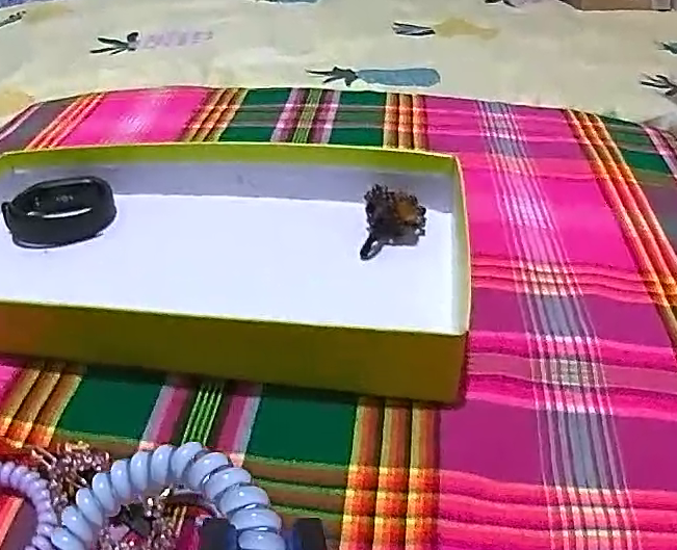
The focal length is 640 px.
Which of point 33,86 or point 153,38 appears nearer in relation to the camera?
point 33,86

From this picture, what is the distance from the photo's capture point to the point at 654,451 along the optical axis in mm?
217

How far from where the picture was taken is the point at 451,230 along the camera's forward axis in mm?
333

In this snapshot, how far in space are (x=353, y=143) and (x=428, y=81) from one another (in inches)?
15.15

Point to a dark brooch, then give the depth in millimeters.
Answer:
[392, 217], 316 millimeters

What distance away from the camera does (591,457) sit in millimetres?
215

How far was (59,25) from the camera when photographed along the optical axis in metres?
1.123

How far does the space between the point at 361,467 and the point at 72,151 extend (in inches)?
10.52

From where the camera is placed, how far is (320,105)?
48.4 centimetres

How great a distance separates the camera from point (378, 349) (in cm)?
22.3

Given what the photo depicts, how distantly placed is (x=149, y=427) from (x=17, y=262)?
0.151 m

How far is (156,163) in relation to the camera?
360mm

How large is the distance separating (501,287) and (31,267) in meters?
0.237

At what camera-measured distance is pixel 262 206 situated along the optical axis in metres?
0.352

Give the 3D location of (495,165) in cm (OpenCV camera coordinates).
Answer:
(10.2, -7.2, 40.3)

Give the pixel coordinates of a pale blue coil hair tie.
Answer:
(146, 545)

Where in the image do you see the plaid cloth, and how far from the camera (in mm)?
[624,462], 213 mm

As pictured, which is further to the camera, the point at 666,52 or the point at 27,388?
the point at 666,52

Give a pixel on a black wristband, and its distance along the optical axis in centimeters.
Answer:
[59, 209], 35.3 centimeters

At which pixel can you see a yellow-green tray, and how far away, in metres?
[156, 337], 0.232 metres

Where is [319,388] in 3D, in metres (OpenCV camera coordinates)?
(-0.007, 0.043, 0.239)

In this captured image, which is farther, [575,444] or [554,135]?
[554,135]
